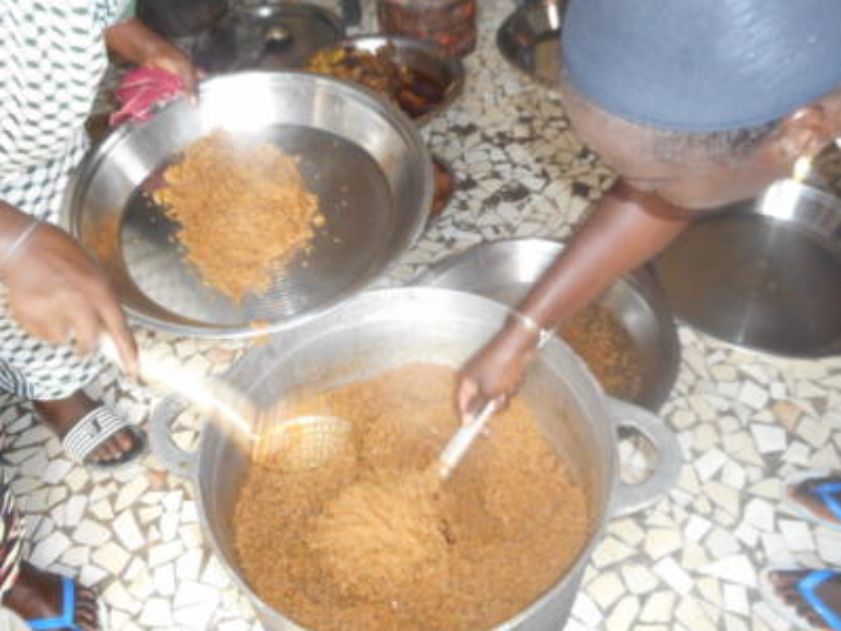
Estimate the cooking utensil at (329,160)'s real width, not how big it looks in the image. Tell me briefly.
In reality, the cooking utensil at (329,160) is 0.48 m wide.
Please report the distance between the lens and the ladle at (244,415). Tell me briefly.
Measured from the camera, the ladle at (244,415) is 1.30 m away.
